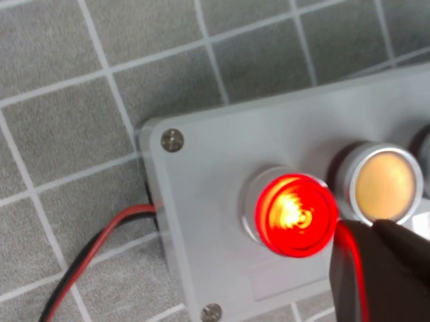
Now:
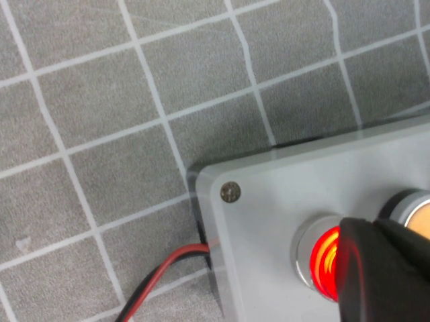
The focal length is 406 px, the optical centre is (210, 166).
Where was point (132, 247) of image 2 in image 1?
[73, 209]
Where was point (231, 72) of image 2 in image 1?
[181, 23]
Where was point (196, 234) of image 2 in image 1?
[145, 196]
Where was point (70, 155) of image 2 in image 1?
[2, 108]
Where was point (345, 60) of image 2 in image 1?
[300, 15]
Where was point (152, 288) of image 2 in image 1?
[96, 254]
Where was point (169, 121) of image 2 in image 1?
[113, 74]
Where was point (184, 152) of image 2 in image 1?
[130, 108]
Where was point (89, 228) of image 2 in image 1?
[25, 188]
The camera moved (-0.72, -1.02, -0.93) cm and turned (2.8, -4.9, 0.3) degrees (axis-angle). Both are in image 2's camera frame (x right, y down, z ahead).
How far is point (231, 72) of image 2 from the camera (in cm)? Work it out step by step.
In image 1: (181, 23)
Lens distortion: small
Corrected for the turn = (181, 23) rotated by (-2.8, 4.9, -0.3) degrees = (215, 45)
Disparity in y = 45 − 72 = -27 px
Pixels from centre = 45 − 166 = -121 px
Depth = (focal length × move down − pixels from centre × move ahead) / disparity = (406 × (-1.02) − (-121) × (-0.93)) / (-27) = (-414.12 − 112.53) / (-27) = -526.65 / (-27) = 19.5 cm
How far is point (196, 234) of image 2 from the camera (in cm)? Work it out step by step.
In image 1: (145, 196)
Lens distortion: small
Corrected for the turn = (145, 196) rotated by (-2.8, 4.9, -0.3) degrees = (180, 216)
Disparity in y = 216 − 234 = -18 px
Pixels from centre = 216 − 166 = 50 px
Depth = (focal length × move down − pixels from centre × move ahead) / disparity = (406 × (-1.02) − 50 × (-0.93)) / (-18) = (-414.12 − (-46.5)) / (-18) = -367.62 / (-18) = 20.4 cm
